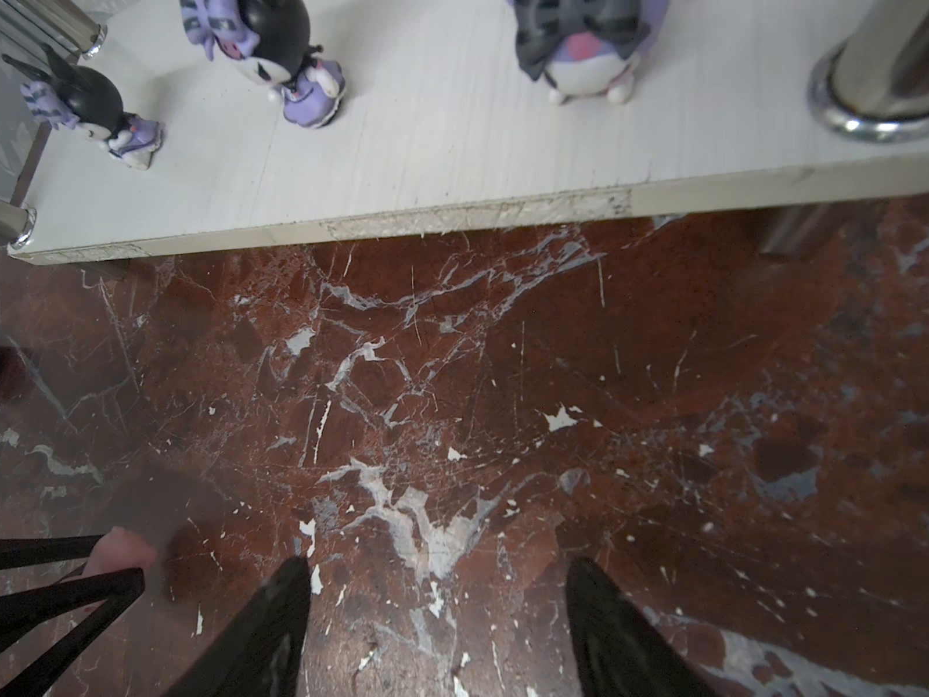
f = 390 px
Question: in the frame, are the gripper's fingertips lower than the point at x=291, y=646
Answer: no

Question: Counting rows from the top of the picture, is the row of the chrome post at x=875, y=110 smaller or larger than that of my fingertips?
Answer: smaller

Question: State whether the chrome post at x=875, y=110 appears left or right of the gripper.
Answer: right

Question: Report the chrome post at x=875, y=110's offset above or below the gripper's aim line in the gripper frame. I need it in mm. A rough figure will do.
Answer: up: 93

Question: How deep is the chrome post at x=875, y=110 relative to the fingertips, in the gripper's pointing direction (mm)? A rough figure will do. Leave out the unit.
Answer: 41

